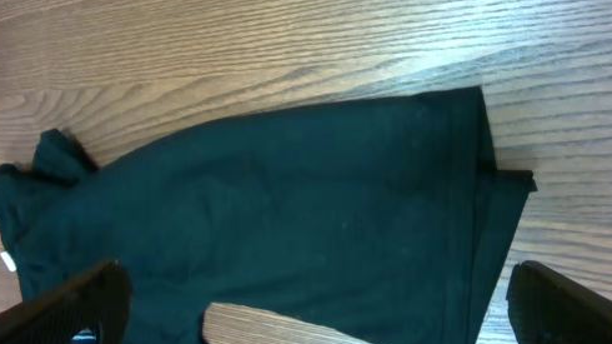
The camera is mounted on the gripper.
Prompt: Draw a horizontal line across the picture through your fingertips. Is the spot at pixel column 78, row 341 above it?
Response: No.

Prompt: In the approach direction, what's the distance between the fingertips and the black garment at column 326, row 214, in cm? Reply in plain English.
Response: Approximately 20.7 centimeters.

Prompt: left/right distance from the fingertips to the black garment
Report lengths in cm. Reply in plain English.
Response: Close to 0.5 centimeters right.

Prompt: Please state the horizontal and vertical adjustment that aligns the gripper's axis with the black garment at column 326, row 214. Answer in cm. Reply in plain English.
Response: The gripper should go 0.5 centimeters right and 13.0 centimeters down.

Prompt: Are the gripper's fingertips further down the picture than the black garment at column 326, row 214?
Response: Yes.

